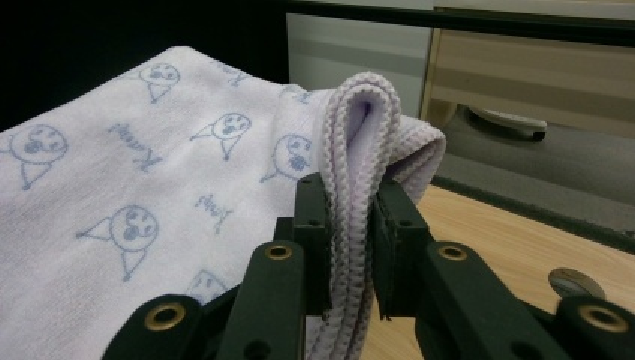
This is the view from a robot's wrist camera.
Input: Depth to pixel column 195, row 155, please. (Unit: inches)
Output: 5.2 in
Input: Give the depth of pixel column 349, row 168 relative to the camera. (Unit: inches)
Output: 3.7 in
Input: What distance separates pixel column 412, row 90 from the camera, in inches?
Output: 54.2 in
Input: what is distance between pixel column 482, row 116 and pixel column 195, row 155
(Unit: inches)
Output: 73.3 in
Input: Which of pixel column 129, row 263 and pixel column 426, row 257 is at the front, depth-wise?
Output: Pixel column 426, row 257
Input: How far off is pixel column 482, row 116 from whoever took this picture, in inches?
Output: 67.5 in
